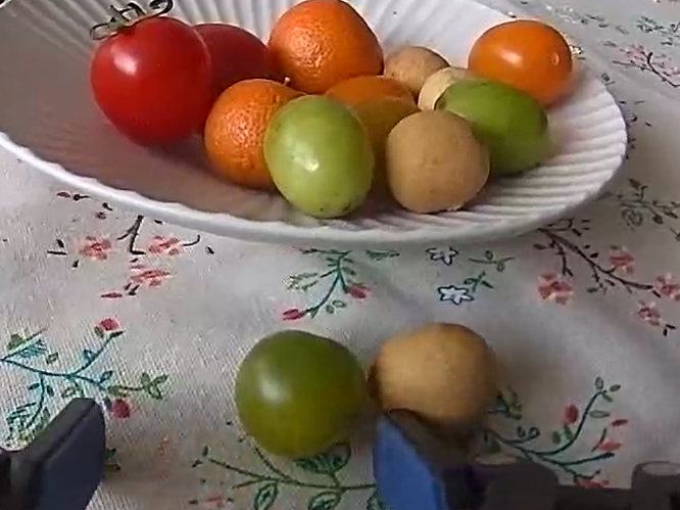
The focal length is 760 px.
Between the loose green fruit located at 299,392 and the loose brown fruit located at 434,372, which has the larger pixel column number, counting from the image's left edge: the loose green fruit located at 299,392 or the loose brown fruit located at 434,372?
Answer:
the loose brown fruit
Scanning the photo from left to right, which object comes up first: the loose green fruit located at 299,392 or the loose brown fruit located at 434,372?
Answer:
the loose green fruit
